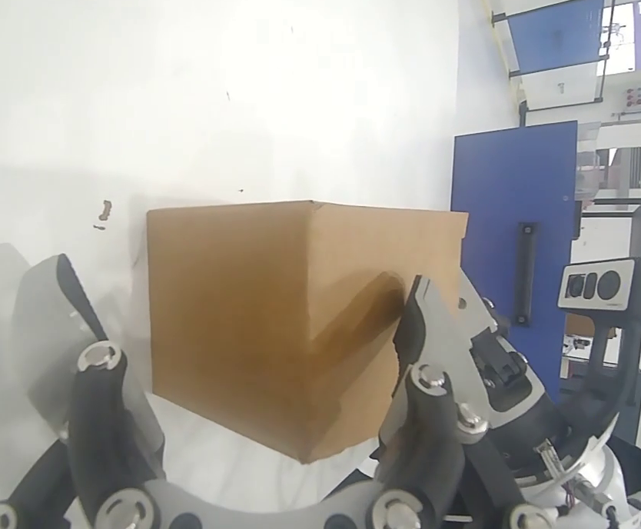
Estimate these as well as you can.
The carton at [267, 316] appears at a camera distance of 109 millimeters.
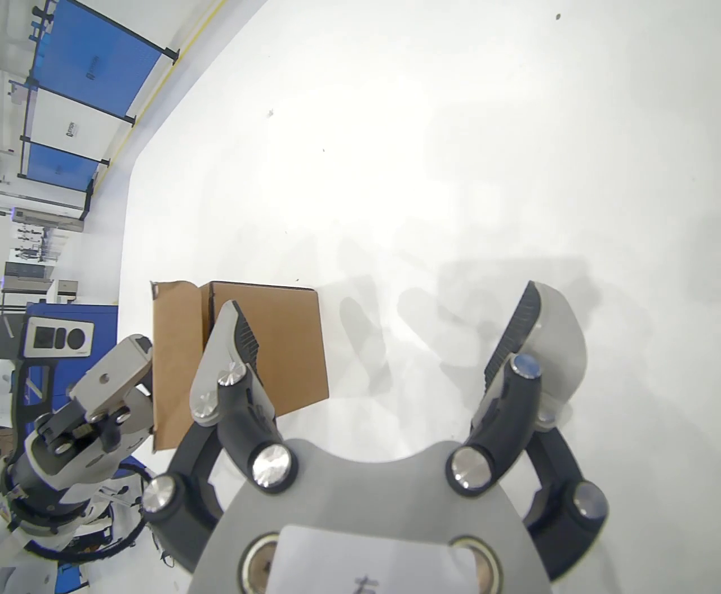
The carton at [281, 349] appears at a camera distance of 171 millimeters.
